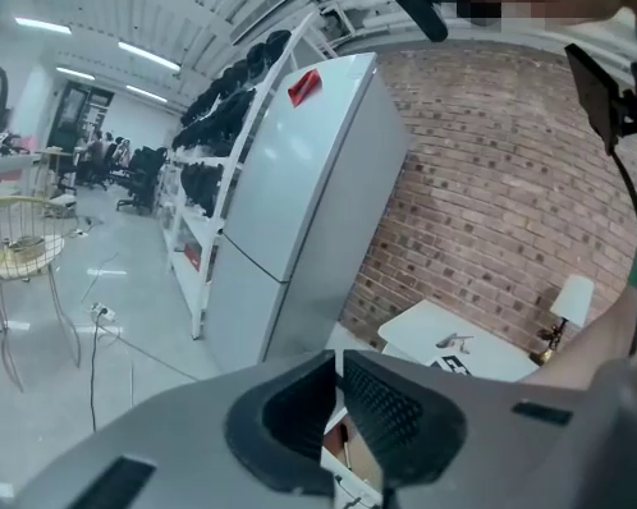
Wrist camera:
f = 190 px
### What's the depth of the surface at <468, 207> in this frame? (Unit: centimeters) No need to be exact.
75 cm.

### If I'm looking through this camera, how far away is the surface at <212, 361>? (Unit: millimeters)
941 mm.

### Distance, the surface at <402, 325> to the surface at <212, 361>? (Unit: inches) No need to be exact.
40 in.

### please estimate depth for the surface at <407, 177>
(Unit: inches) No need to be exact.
38 in.

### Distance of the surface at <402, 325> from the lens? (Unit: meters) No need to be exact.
0.47 m.

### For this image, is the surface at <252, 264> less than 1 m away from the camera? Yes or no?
Yes.

